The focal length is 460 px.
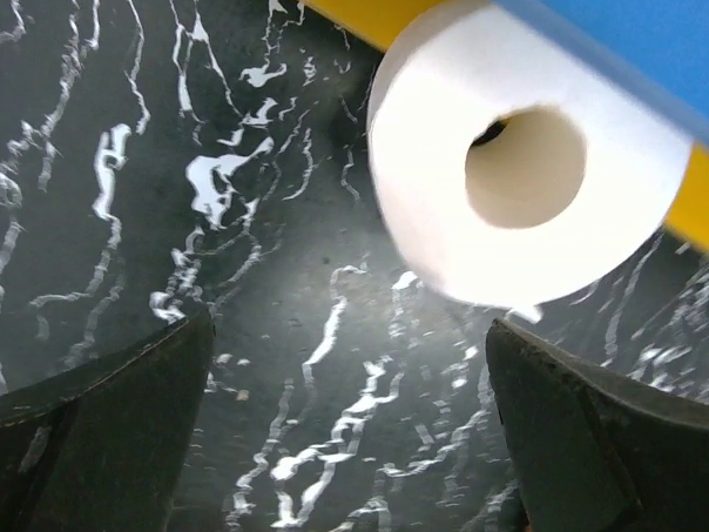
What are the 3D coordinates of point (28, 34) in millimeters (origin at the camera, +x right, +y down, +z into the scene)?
(-158, -112, 220)

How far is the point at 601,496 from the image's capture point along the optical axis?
78 millimetres

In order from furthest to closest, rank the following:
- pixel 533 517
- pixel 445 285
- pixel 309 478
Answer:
pixel 309 478 > pixel 445 285 > pixel 533 517

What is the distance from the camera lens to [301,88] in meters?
0.238

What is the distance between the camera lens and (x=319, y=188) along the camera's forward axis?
0.254m

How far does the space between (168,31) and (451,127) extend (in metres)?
0.166

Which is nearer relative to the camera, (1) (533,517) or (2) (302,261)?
(1) (533,517)

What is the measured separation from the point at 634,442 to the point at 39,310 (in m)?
0.297

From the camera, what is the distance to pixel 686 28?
0.339ft

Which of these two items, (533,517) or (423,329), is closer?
(533,517)

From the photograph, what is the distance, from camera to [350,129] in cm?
24.6

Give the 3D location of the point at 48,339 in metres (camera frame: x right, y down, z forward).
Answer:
(-0.181, 0.044, 0.269)

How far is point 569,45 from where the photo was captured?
0.109 m

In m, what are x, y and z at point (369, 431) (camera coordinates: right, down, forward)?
(0.010, 0.111, 0.307)

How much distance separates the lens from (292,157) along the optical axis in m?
0.248

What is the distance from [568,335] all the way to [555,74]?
210 millimetres

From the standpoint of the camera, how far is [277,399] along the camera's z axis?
0.294 metres

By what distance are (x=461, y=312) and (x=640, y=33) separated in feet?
0.654

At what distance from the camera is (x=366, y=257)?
10.60 inches

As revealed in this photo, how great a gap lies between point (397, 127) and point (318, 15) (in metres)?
0.126

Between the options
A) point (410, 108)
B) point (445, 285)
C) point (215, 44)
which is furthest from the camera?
point (215, 44)

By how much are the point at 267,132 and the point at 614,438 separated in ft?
0.703
